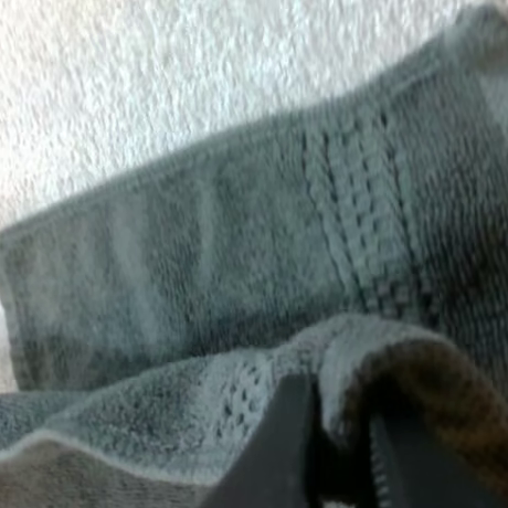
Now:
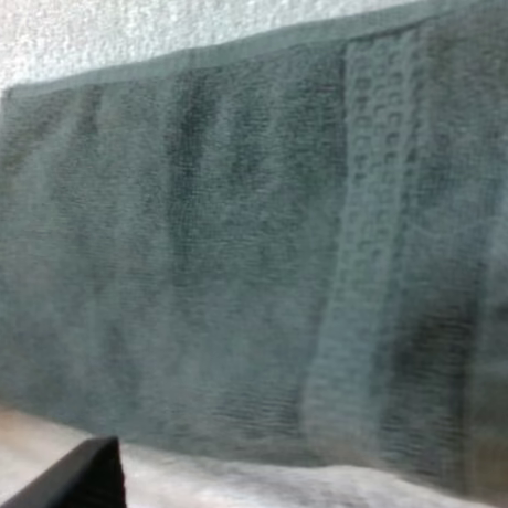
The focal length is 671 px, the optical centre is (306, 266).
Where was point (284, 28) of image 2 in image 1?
[255, 124]
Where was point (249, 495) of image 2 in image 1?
out of view
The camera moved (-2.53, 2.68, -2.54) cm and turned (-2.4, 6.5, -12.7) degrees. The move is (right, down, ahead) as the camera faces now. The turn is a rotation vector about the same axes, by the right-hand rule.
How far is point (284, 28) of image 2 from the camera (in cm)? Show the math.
In image 1: (255, 124)
Lens distortion: small
Without the rotation = (255, 124) rotated by (2.4, -6.5, 12.7) degrees = (214, 76)
Shift in x = 214 - 284 = -70 px
Pixels from centre = 214 - 306 = -92 px
Depth = (focal length × move right - pixels from centre × move ahead) / shift = (671 × (-2.53) - (-92) × (-2.54)) / (-70) = (-1697.63 - 233.68) / (-70) = -1931.31 / (-70) = 27.6 cm
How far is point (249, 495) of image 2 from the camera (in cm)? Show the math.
In image 1: out of view, so can't triangulate
Depth by eye ≈ 31.1 cm
